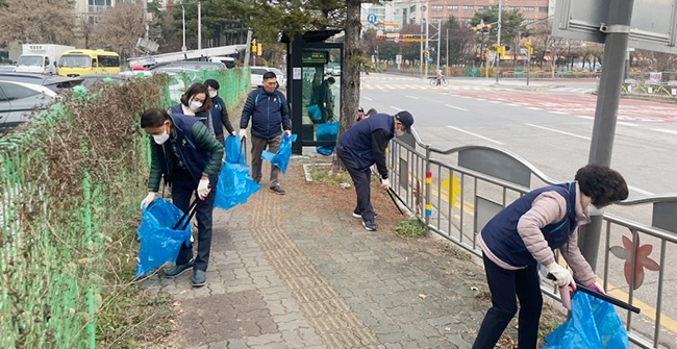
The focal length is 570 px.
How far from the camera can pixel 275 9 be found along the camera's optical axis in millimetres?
8594

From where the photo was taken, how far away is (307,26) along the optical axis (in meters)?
9.29

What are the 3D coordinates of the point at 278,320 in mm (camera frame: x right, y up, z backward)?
(-435, -1059, -4129)

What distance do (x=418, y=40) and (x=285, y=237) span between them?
73.2 metres

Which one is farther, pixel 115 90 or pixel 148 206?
pixel 115 90

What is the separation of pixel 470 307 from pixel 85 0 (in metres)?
86.5

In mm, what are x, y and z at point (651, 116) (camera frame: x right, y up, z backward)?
(12295, 2291, -22328)

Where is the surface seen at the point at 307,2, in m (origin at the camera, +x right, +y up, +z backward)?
(-0.50, 2.80, -9.25)

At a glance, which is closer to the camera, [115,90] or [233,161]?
[115,90]

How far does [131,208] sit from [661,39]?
16.8 ft

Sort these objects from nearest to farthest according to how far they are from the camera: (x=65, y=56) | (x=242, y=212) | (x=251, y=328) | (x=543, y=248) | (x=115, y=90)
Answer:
1. (x=543, y=248)
2. (x=251, y=328)
3. (x=115, y=90)
4. (x=242, y=212)
5. (x=65, y=56)

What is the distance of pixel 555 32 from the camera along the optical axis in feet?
10.9

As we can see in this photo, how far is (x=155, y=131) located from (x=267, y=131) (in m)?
3.88

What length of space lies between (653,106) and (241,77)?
20.1m

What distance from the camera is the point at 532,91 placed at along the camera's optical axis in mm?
46375

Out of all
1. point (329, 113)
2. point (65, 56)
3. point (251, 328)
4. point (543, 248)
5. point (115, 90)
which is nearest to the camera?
point (543, 248)

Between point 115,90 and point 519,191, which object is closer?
point 519,191

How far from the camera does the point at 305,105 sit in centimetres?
1095

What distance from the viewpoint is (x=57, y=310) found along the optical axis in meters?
2.87

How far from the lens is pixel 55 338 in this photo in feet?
9.11

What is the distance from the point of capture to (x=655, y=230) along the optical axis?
332cm

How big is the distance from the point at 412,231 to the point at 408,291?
166cm

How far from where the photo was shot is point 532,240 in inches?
116
